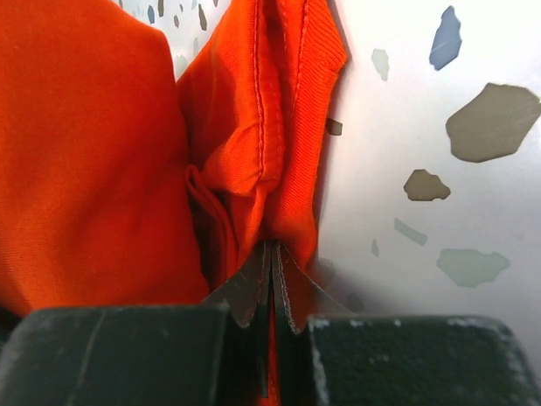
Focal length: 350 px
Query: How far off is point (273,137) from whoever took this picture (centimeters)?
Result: 11.3
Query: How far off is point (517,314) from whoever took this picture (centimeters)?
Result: 7.2
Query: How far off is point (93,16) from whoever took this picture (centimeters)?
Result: 11.1
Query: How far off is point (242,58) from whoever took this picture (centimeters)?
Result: 11.3
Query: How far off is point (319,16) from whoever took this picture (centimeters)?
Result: 9.8
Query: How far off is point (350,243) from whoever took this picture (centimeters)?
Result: 11.4
